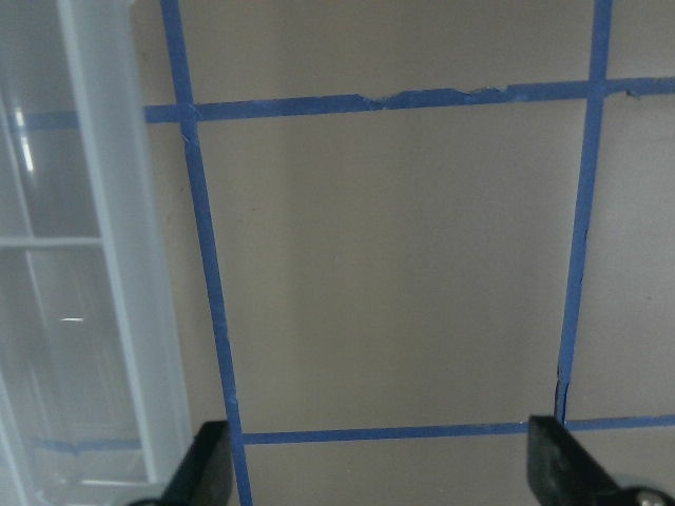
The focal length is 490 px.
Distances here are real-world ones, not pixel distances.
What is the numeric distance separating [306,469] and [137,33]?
324mm

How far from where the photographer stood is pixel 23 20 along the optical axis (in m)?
0.27

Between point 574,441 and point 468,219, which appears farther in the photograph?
point 468,219

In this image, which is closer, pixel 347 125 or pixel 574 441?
pixel 574 441

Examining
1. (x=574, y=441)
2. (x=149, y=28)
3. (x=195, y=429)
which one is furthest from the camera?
(x=195, y=429)

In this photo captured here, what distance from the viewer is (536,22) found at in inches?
10.64

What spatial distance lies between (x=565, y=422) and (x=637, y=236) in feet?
0.48

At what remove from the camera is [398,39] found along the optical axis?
0.901 feet

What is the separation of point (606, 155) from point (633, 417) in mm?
201

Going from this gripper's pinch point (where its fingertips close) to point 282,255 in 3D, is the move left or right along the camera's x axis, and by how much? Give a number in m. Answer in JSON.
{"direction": "left", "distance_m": 0.049}

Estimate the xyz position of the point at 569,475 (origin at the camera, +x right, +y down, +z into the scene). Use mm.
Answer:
(55, 54, 118)

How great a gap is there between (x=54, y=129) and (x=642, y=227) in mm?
368

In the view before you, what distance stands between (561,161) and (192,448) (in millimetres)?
263

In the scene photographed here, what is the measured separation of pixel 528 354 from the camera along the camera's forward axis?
1.127ft

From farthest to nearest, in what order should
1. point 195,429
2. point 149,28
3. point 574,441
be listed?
point 195,429
point 149,28
point 574,441

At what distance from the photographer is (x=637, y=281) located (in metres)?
0.32

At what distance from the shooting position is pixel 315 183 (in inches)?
11.96

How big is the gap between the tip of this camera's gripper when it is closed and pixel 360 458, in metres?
0.24

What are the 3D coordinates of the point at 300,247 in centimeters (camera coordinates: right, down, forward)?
(-2.6, -0.4, 31.8)

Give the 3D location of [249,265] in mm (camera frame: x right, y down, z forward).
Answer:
(-59, 8, 323)

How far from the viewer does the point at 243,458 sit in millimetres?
378

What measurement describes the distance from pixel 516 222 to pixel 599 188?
5.3 centimetres

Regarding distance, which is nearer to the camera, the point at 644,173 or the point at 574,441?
the point at 574,441

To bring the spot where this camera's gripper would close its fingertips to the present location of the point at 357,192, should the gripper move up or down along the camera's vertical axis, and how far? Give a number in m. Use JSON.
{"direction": "up", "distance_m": 0.095}

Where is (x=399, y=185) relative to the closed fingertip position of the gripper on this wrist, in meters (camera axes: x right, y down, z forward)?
(0.025, -0.100, 0.143)

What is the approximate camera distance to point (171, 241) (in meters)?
0.32

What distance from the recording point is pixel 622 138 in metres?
0.29
